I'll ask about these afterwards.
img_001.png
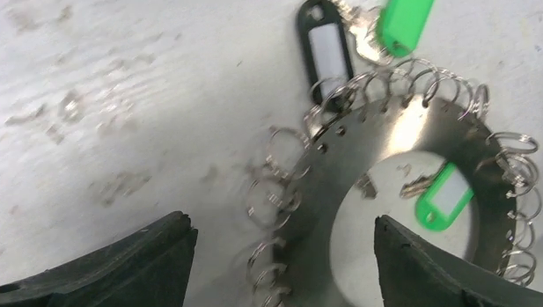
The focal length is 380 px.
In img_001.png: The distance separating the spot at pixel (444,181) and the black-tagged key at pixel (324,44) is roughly 3.6 in.
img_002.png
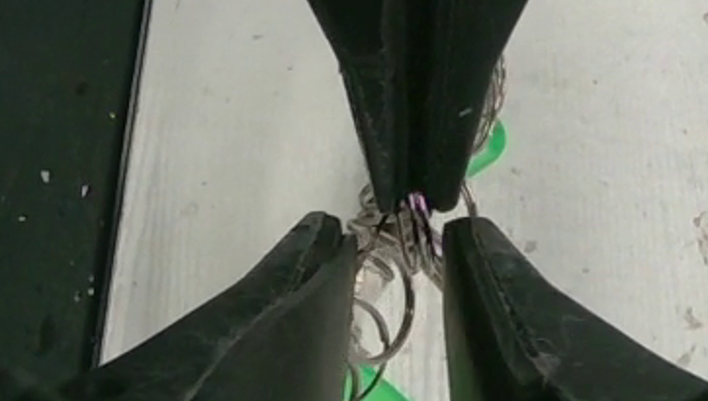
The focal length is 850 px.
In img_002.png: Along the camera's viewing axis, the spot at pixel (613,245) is 12.9 in out.
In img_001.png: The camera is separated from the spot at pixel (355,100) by 6.8 in.
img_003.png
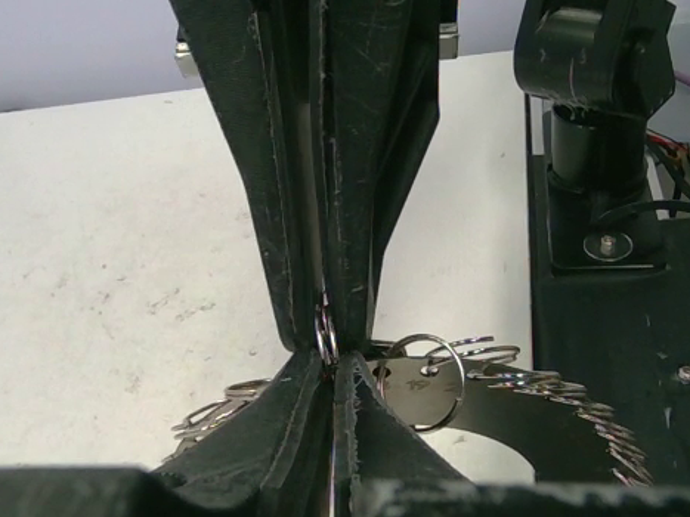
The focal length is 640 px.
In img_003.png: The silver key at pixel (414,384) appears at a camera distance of 6.1 in.
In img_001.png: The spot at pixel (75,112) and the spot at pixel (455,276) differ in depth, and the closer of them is the spot at pixel (455,276).
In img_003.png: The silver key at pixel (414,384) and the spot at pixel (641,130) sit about 13.5 in from each other.
